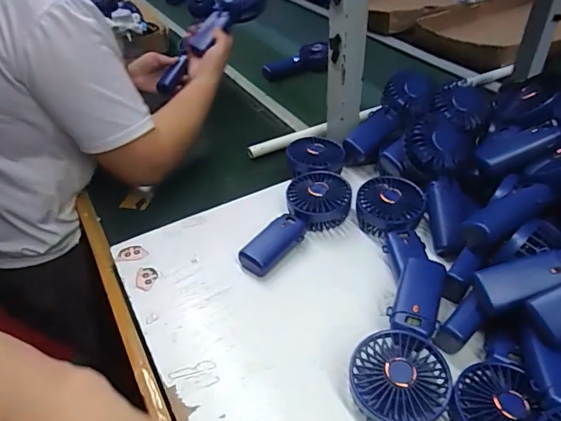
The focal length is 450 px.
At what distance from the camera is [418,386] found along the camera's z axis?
1.267 ft

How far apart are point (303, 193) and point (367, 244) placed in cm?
10.9

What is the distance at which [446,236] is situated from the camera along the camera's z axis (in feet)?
1.814

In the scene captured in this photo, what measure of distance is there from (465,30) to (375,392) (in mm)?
1389

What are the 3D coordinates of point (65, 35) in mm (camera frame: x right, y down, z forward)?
(-276, -224, 576)

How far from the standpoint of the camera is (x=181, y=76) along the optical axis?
961 mm

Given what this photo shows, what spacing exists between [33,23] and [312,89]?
0.702 meters

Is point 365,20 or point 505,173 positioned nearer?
point 505,173

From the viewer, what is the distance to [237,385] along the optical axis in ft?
1.426

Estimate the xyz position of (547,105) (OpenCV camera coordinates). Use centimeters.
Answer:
(33.6, -13.1, 58.0)

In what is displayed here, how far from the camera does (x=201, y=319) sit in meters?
0.497

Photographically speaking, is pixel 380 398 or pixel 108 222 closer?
pixel 380 398

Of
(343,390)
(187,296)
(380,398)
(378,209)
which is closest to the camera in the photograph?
(380,398)

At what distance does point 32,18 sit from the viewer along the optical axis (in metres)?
0.548

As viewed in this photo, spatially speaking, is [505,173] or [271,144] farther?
[271,144]

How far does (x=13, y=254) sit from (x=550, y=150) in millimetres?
781

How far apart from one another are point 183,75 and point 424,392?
0.804m

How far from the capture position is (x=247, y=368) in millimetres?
448

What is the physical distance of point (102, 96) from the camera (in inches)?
23.99

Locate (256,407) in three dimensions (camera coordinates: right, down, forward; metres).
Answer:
(-0.023, 0.188, 0.417)

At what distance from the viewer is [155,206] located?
2.580ft

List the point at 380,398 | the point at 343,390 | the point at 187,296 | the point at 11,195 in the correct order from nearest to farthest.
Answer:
1. the point at 380,398
2. the point at 343,390
3. the point at 187,296
4. the point at 11,195

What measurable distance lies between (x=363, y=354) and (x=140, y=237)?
349mm
